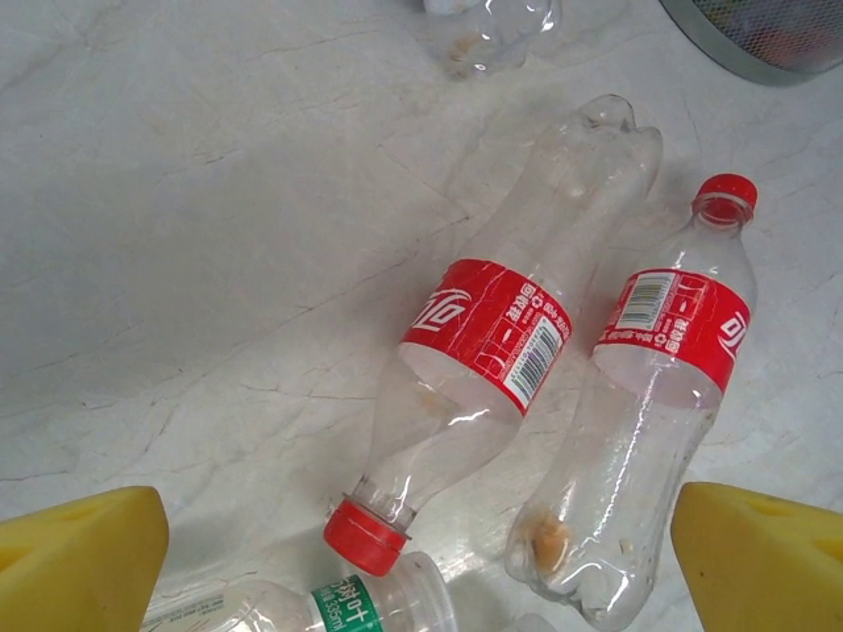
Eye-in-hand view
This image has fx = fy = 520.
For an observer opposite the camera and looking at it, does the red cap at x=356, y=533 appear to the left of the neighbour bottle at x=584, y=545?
no
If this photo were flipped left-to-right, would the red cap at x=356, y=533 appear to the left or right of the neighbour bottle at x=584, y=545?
right
